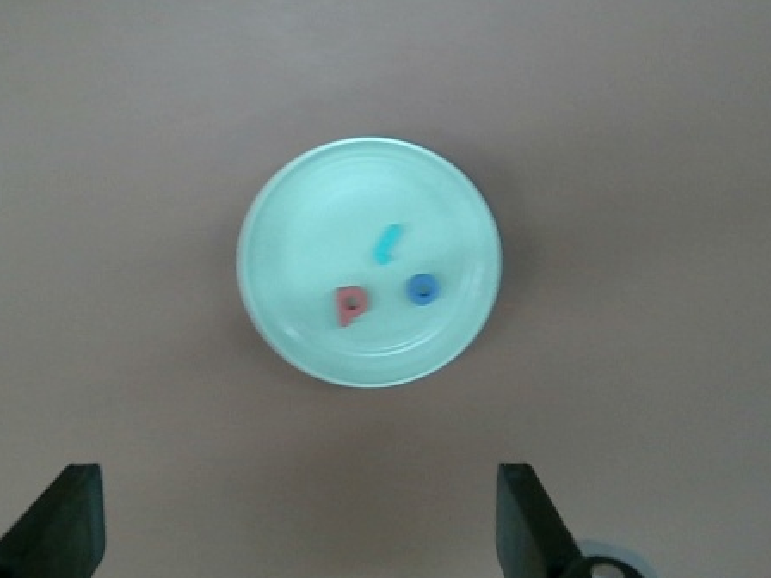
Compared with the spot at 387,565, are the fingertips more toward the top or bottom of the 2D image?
The fingertips are closer to the top edge than the spot at 387,565.
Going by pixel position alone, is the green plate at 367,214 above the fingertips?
Yes.
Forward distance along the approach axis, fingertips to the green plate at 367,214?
That'd be 14.3in.
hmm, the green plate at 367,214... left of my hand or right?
Going by the photo, right.
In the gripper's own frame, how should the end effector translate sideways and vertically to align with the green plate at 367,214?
It's 1.1in to the right and 1.6in up.
